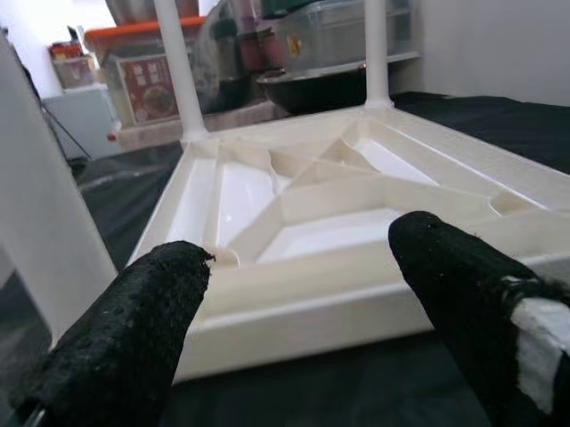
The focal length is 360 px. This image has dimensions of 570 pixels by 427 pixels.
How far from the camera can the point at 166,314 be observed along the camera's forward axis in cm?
7.6

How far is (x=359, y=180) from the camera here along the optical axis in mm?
299

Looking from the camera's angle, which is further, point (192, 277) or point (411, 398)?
point (411, 398)

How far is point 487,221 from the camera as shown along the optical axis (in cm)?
19.3

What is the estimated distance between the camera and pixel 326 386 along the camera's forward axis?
0.182 m

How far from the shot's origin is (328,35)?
0.781 m

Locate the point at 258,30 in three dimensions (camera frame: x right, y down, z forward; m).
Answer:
(-0.088, -0.531, 1.049)

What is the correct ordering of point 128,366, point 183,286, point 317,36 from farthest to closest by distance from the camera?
point 317,36 > point 183,286 > point 128,366

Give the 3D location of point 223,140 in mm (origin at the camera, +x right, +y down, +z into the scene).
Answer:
(-95, -105, 523)

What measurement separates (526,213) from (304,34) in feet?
2.530

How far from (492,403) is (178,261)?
72 millimetres

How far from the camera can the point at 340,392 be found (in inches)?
7.04

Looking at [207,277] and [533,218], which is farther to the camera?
[533,218]

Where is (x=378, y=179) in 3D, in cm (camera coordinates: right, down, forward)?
(7.4, -2.8, 29.8)

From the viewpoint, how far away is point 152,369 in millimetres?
68

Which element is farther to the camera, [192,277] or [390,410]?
[390,410]

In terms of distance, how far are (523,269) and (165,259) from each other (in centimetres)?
7.3

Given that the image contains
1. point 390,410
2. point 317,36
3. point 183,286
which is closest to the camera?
point 183,286

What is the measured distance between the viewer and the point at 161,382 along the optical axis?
71 millimetres

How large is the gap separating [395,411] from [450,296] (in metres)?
0.117

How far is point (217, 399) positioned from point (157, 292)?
0.134m

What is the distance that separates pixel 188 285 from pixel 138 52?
3.426 feet

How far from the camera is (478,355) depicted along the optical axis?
0.230ft
